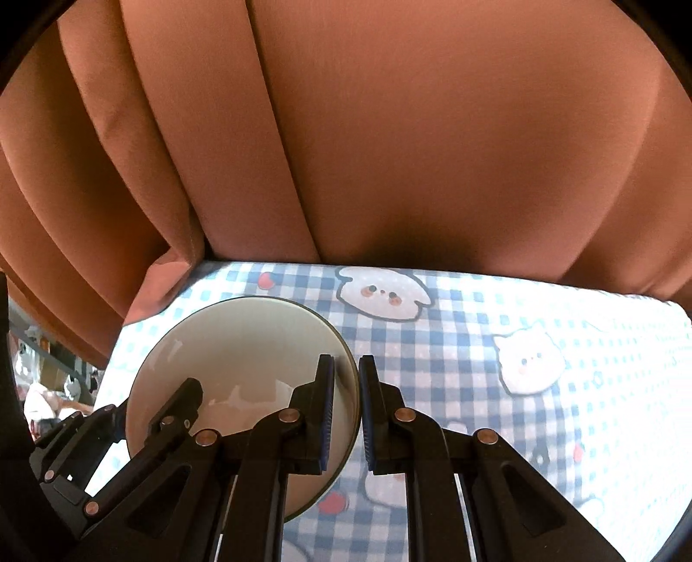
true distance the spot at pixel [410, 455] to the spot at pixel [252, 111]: 209 millimeters
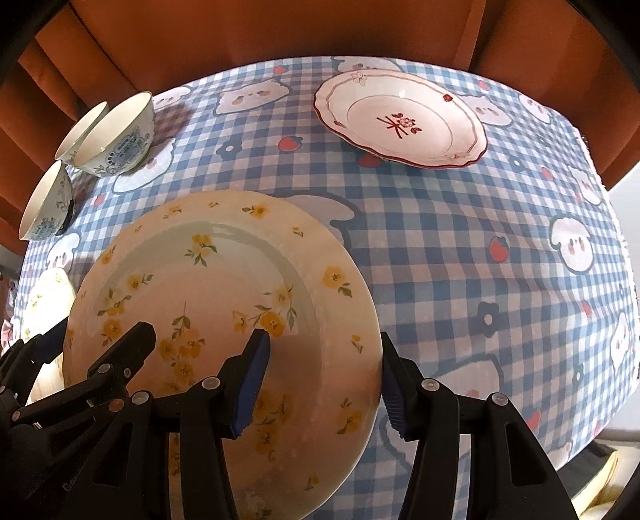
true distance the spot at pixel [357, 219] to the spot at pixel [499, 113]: 327 millimeters
